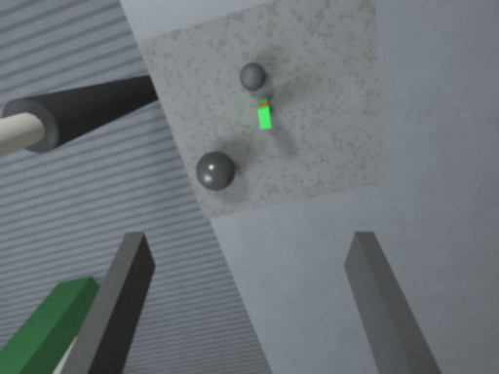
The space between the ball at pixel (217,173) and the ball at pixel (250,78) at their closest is 106 millimetres.
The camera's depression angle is 64 deg.
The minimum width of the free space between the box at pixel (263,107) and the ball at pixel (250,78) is 17 millimetres.
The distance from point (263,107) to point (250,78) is 52 millimetres.
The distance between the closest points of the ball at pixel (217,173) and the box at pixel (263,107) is 78 millimetres.
